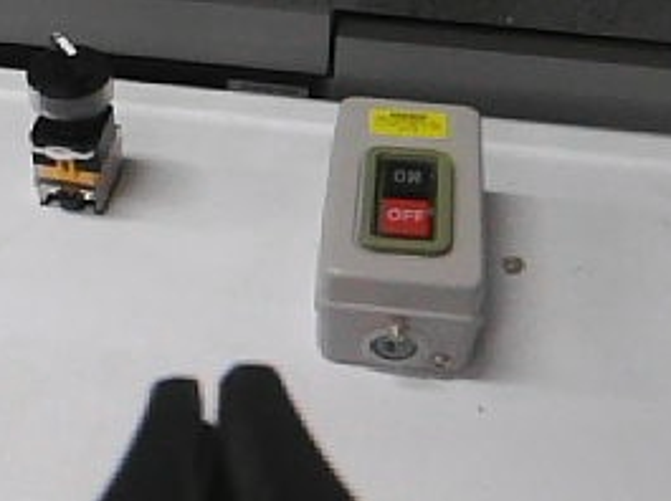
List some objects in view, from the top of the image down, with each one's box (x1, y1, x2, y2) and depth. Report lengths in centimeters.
1. gray switch box: [314, 99, 486, 377], 41.7 cm
2. black push button switch: [377, 157, 438, 202], 44.9 cm

